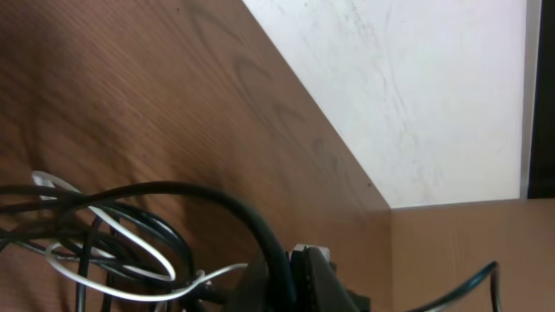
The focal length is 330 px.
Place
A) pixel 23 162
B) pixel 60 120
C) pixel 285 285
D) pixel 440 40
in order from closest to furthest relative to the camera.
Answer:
1. pixel 285 285
2. pixel 23 162
3. pixel 60 120
4. pixel 440 40

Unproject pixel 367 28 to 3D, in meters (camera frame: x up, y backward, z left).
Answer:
(0.196, -0.496, -0.139)

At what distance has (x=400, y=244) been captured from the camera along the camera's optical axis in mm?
983

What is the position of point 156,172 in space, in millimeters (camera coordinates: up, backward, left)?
(-15, -313, 114)

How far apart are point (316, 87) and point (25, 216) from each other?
1.642 feet

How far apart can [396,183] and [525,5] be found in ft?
1.821

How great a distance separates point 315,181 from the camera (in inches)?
23.80

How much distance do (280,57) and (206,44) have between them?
18.5 centimetres

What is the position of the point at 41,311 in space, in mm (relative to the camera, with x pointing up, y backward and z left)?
(-103, -221, 156)

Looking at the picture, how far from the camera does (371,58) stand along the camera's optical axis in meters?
0.545

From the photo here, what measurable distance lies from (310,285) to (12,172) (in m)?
0.233

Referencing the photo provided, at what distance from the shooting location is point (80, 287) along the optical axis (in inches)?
9.21

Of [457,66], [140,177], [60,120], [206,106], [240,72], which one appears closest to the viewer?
[60,120]

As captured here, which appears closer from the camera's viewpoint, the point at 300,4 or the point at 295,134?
the point at 300,4

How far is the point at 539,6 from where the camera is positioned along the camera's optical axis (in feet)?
1.437

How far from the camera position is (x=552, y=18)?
45.2 cm

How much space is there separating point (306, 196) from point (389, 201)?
55.3 cm

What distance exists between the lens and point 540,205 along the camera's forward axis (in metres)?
0.843

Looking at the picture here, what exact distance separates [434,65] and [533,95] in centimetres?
21.3

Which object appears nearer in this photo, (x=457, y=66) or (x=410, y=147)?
(x=457, y=66)

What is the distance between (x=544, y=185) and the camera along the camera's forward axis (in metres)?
0.822

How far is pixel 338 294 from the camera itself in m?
0.065
